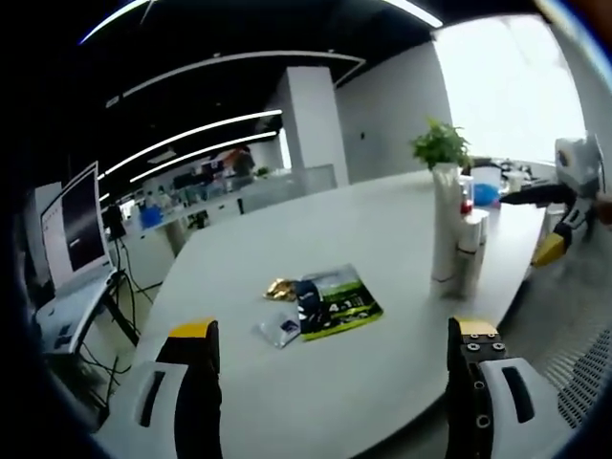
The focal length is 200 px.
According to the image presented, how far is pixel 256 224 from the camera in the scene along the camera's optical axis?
0.824 meters

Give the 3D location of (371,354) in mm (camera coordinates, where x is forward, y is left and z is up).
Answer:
(202, -52, -138)

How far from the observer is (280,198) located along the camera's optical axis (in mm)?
1292

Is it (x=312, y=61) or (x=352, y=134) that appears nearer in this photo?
(x=312, y=61)

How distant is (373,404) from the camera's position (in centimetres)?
14.2

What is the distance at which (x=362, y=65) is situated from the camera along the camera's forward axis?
2.340 m

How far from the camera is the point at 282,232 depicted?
0.660 metres

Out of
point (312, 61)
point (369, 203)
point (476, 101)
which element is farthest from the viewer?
point (312, 61)

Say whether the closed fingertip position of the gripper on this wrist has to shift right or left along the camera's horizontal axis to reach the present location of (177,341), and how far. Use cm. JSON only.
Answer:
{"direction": "left", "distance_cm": 6.7}

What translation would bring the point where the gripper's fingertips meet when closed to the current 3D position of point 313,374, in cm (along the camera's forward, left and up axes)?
(6.4, 1.3, -10.6)

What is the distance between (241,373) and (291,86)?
300.5 cm

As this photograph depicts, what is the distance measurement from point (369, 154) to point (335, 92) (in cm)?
144.8

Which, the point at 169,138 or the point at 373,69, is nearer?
the point at 373,69

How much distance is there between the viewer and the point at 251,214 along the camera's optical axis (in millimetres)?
1034

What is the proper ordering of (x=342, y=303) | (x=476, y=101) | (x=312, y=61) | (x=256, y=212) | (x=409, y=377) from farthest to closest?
1. (x=312, y=61)
2. (x=476, y=101)
3. (x=256, y=212)
4. (x=342, y=303)
5. (x=409, y=377)

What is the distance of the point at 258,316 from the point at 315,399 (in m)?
0.176

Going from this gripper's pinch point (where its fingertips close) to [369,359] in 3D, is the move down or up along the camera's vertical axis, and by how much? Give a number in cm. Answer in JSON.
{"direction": "down", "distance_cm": 9.1}

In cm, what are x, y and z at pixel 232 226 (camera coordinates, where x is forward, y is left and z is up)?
(88.1, 44.0, 4.1)

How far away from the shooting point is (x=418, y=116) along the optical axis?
2.087 m

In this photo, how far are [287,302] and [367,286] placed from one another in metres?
0.137

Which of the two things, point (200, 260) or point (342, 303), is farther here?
point (200, 260)

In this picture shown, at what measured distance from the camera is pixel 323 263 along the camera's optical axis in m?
0.424

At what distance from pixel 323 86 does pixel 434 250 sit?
3.043 metres

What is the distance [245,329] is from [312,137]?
2747 millimetres

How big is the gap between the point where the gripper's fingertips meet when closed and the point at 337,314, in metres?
0.165

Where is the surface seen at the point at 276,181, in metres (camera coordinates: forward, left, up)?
(1.303, 0.334, 0.361)

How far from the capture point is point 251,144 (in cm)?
455.5
